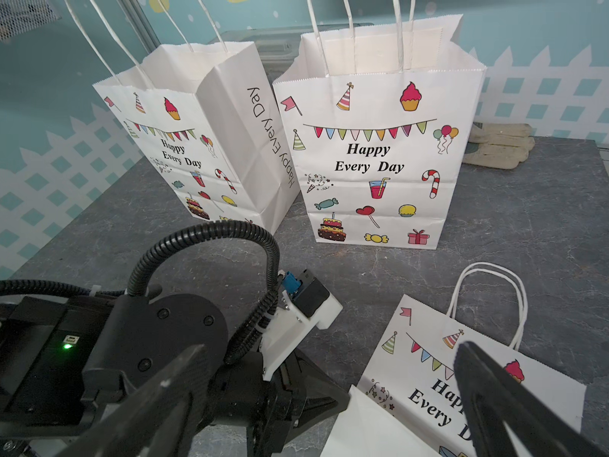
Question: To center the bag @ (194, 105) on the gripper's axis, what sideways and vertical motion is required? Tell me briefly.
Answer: The gripper should go 0.167 m left and 0.066 m up.

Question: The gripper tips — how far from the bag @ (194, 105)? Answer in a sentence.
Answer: The distance separating the bag @ (194, 105) from the fingertips is 0.326 m.

